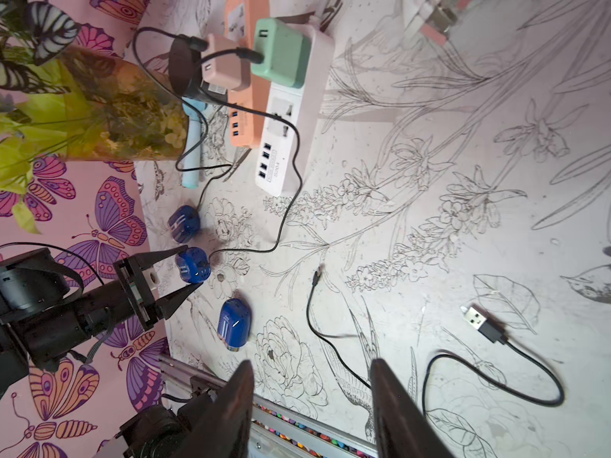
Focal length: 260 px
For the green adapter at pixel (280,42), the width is 5 centimetres.
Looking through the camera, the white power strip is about 26 centimetres away.
